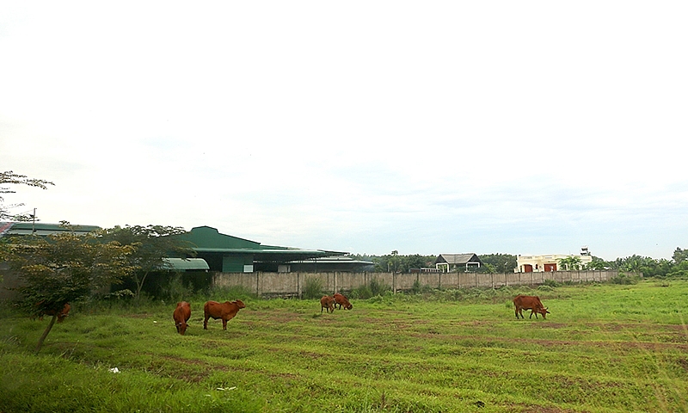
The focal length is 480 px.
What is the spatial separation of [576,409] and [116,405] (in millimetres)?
5978

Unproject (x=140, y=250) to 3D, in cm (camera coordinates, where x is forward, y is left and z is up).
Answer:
(2305, 971, -211)

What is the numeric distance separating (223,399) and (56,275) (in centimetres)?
745

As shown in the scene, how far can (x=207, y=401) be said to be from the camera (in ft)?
18.8

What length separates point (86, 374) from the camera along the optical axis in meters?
7.71

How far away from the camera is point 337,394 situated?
700 centimetres

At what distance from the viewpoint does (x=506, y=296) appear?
31781mm

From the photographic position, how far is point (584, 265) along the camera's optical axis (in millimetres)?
72438

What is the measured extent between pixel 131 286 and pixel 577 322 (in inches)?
806

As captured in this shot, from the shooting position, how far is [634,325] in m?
14.2

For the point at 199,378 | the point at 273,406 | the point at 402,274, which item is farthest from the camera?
the point at 402,274

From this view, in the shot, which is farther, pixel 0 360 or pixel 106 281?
pixel 106 281

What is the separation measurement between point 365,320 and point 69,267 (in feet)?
32.0

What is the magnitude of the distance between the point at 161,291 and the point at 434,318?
14311 millimetres

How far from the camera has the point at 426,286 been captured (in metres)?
35.4

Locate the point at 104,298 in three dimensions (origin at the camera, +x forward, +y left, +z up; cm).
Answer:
(2169, 1075, -411)

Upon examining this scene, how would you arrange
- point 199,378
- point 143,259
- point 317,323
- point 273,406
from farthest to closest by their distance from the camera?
1. point 143,259
2. point 317,323
3. point 199,378
4. point 273,406

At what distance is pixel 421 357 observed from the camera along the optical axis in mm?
10133

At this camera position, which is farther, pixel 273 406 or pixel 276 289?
pixel 276 289

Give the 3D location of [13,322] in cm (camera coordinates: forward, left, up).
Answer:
(1483, 1015, -355)

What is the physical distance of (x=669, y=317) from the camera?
16234 millimetres

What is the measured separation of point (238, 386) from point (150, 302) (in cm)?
1746

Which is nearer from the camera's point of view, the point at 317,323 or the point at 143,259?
the point at 317,323
